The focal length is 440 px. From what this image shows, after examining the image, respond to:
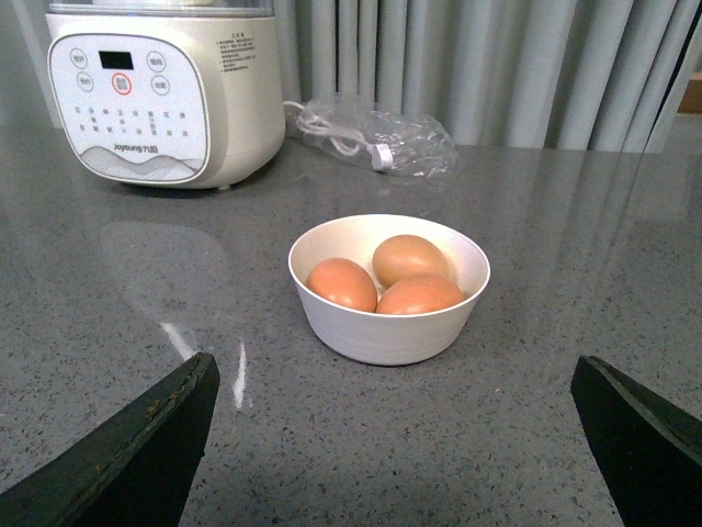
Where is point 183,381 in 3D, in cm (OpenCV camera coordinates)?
(-3.3, 2.2, 8.5)

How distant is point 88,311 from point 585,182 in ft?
1.734

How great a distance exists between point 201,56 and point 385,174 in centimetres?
24.5

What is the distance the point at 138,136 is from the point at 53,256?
0.132 m

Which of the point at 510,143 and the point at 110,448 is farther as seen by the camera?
the point at 510,143

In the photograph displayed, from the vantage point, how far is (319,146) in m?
0.598

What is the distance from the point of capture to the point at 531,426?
8.40 inches

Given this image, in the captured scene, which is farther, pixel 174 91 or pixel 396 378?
pixel 174 91

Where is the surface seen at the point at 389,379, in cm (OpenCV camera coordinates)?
(2.1, 6.0, 23.9)

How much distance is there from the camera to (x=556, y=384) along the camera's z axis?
238mm

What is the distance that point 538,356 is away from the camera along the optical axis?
0.257 metres

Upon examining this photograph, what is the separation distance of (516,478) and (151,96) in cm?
39.9

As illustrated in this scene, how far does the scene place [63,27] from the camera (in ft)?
1.215

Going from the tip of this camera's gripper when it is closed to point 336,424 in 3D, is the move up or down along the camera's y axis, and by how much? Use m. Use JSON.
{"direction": "down", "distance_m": 0.054}

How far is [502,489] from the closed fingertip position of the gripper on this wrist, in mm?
125

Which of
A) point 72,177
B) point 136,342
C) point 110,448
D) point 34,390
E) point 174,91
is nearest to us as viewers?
point 110,448

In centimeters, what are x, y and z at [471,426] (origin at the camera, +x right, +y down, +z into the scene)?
(5.9, 7.7, 21.3)

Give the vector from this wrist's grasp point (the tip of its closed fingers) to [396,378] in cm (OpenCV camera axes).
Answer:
(1.7, 3.8, 14.0)

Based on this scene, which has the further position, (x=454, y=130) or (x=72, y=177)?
(x=454, y=130)

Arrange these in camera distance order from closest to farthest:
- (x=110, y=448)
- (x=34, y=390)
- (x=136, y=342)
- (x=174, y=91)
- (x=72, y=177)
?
(x=110, y=448)
(x=34, y=390)
(x=136, y=342)
(x=174, y=91)
(x=72, y=177)

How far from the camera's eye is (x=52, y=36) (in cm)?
38.7

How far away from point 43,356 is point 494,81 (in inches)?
24.49

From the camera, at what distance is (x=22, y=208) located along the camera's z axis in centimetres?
43.2

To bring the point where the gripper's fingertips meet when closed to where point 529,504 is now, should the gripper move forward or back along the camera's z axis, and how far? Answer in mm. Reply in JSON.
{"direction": "forward", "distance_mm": 80}

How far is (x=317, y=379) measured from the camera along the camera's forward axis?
23.9 cm

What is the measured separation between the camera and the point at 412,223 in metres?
0.304

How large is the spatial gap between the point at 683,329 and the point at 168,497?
320 millimetres
